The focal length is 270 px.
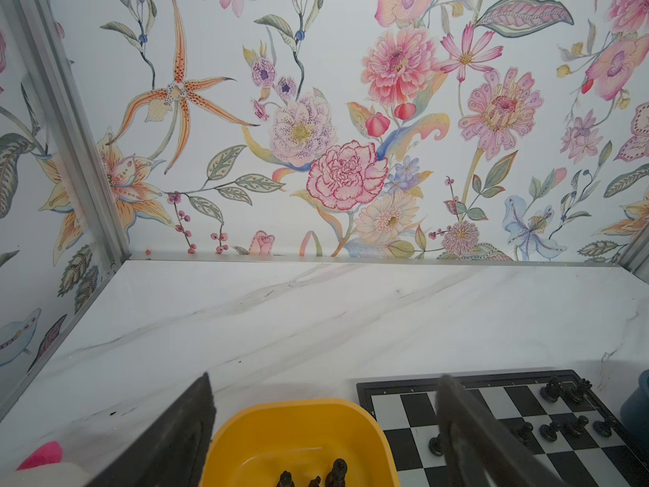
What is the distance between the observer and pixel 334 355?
1.299 feet

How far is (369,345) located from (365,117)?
0.358 m

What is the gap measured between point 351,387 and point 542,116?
0.571 metres

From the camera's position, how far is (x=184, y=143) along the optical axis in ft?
1.532

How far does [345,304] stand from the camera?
0.477m

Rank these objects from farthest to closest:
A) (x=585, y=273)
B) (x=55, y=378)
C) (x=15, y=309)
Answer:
(x=585, y=273), (x=15, y=309), (x=55, y=378)

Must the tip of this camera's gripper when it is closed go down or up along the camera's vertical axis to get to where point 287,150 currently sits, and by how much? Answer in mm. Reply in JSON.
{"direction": "up", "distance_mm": 207}

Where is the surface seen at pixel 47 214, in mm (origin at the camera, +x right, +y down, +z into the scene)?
(-411, -40, 405)

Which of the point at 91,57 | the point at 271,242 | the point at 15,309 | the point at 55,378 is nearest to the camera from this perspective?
the point at 55,378

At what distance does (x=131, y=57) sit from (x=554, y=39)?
67.1cm

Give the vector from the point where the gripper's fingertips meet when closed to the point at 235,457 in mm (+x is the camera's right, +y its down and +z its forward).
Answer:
(-86, 148, 177)

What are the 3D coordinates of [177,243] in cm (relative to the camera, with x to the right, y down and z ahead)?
(-30.3, 0.0, 56.2)

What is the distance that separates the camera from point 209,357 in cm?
37.6

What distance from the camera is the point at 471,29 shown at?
0.427m

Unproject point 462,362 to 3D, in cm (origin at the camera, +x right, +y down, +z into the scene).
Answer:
(20.4, 16.4, 40.7)

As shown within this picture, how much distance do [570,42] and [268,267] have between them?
64.1 centimetres

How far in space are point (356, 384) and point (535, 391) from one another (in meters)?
0.237

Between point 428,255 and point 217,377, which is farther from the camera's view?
point 428,255

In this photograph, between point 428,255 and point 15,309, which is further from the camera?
point 428,255

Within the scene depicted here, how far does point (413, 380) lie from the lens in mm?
353

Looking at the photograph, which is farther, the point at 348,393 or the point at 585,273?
the point at 585,273

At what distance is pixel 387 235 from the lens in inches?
24.04

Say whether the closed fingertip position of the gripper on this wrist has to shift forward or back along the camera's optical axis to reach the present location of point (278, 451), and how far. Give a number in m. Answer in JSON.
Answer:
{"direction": "forward", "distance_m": 0.197}

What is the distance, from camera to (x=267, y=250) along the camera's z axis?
591mm

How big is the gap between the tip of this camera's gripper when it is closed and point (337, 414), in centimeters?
21.8

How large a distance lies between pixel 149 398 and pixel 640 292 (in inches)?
36.31

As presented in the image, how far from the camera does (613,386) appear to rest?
15.74 inches
